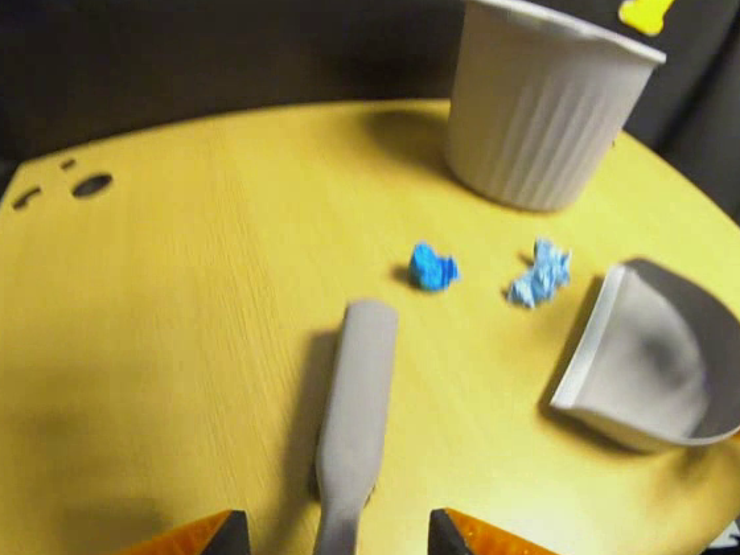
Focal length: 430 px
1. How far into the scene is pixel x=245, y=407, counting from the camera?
23.4 centimeters
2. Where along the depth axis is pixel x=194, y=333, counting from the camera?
26.4 centimeters
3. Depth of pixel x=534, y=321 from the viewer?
31.2 centimeters
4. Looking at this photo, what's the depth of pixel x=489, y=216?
39.8 centimeters
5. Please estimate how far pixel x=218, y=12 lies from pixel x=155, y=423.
42.5 centimeters
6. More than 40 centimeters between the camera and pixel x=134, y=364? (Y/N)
N
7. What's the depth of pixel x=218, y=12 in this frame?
32.9 centimeters
